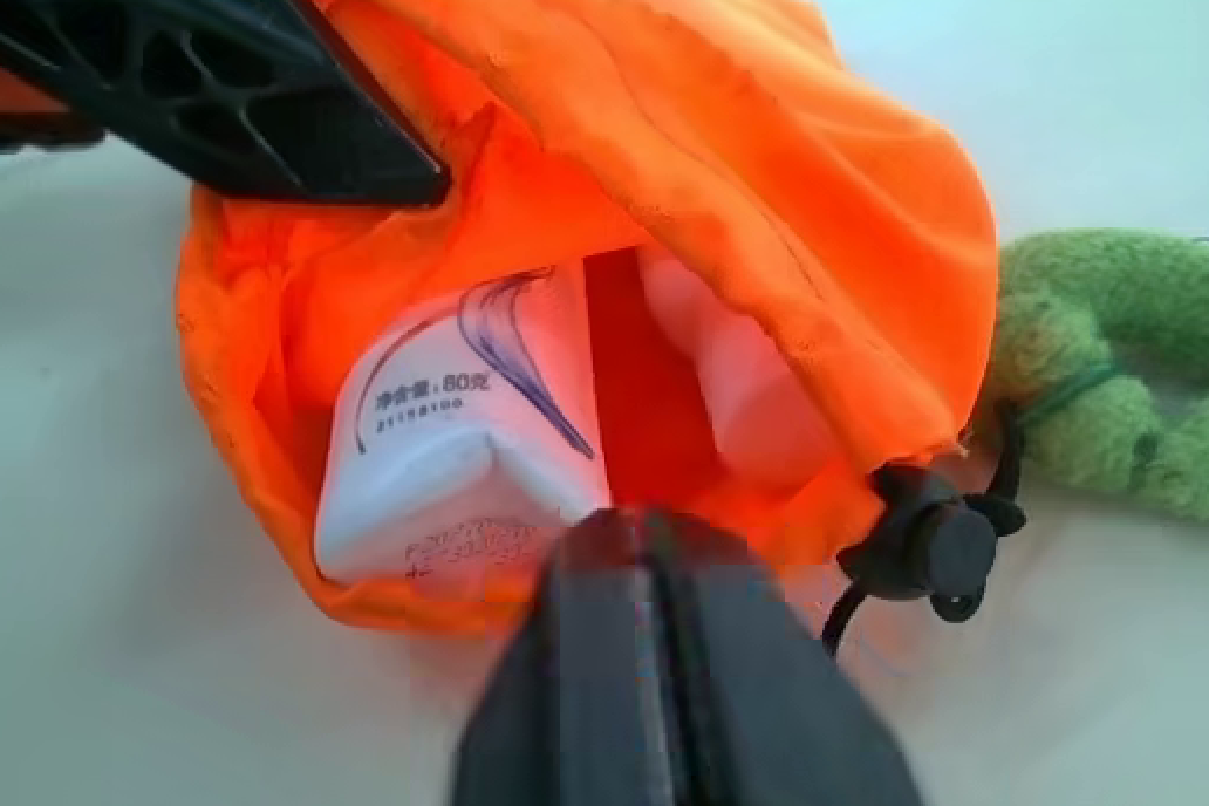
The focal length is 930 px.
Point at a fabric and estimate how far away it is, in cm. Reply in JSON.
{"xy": [687, 113], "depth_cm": 12.2}
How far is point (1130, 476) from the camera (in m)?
0.15
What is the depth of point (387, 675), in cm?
14.0
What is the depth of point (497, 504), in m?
0.12
